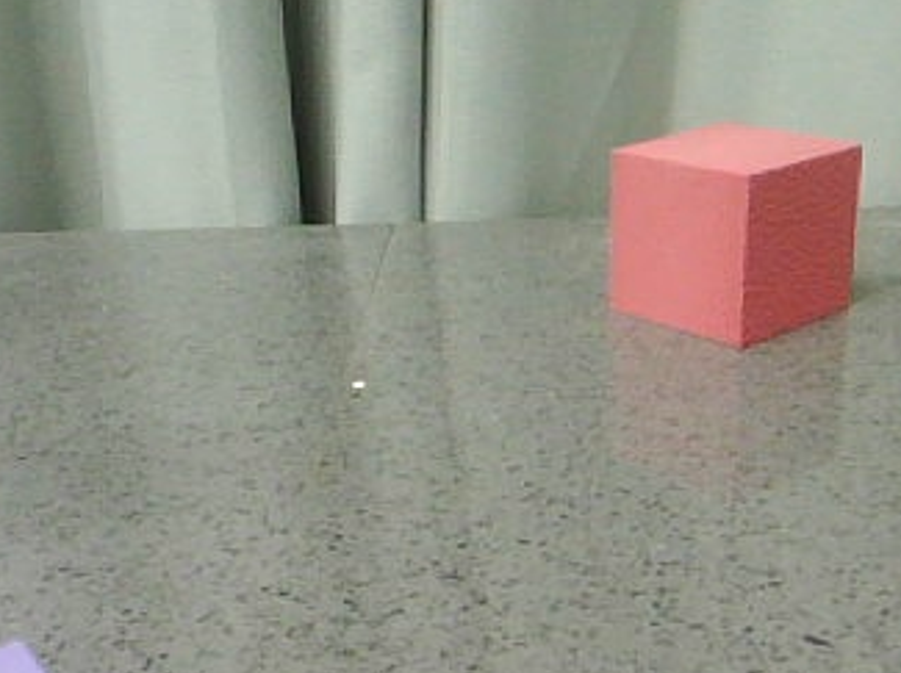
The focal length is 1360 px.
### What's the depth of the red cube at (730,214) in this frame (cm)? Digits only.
44.9

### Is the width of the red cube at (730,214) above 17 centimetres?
no

